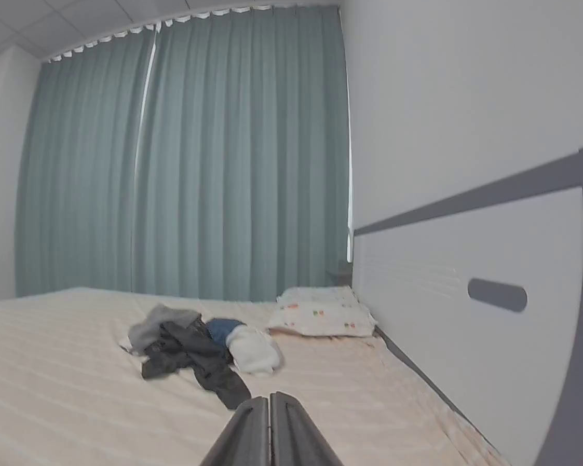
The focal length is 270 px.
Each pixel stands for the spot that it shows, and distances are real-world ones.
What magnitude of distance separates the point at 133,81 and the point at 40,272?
2078 millimetres

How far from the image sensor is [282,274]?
195.1 cm

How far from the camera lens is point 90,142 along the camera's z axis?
203.3 cm

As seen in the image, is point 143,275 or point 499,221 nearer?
point 499,221

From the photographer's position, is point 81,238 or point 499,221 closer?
point 499,221

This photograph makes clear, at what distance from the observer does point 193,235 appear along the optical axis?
1964mm

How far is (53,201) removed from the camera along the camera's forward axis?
6.619 feet

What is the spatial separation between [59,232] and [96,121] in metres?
1.115

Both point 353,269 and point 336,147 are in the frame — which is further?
point 336,147

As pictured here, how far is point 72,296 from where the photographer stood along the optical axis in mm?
1332

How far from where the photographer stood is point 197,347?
0.673 metres

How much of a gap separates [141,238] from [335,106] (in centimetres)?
185.3

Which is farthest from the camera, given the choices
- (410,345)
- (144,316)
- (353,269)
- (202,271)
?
(202,271)

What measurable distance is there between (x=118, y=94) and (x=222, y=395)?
2.682 m

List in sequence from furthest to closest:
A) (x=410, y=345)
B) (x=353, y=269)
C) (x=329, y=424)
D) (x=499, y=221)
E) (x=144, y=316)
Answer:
(x=353, y=269), (x=144, y=316), (x=410, y=345), (x=329, y=424), (x=499, y=221)

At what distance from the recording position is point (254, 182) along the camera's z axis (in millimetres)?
1980

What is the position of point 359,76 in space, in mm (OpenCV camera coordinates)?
(429, -963, 1533)

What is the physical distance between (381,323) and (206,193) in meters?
1.561

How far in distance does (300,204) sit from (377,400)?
156.7 cm

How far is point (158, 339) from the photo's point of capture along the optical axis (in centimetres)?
71.2

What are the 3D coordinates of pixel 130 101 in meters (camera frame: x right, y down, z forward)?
(-1.399, -1.213, 2.038)

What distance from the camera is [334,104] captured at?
2.003 meters

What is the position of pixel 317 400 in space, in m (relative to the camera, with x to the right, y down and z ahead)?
(0.065, 0.365, 0.524)
